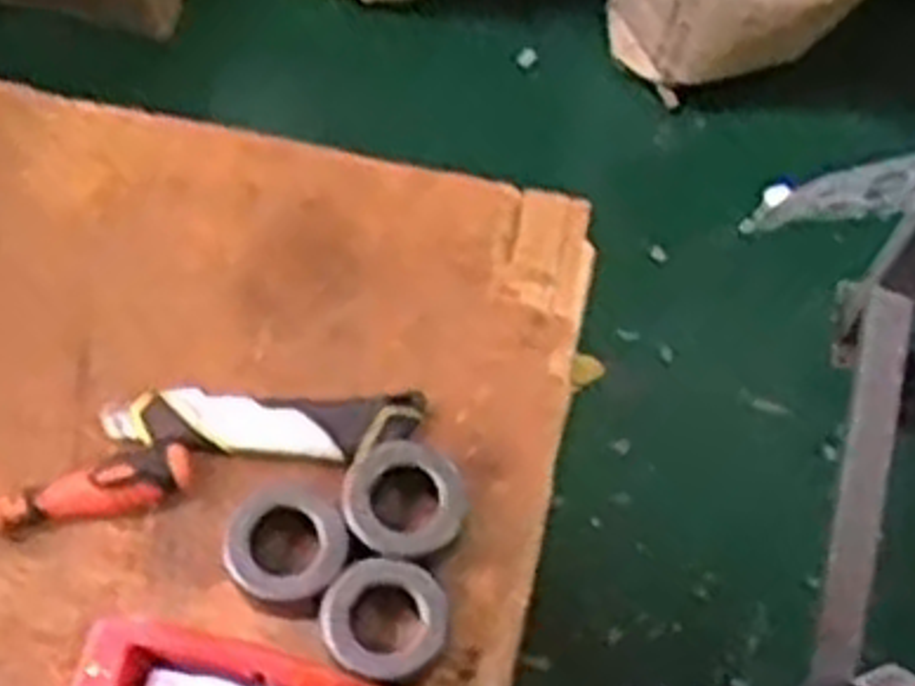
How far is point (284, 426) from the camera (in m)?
0.770
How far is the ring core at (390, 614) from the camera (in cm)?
73.2
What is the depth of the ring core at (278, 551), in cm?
74.1
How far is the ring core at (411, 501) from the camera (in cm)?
75.6
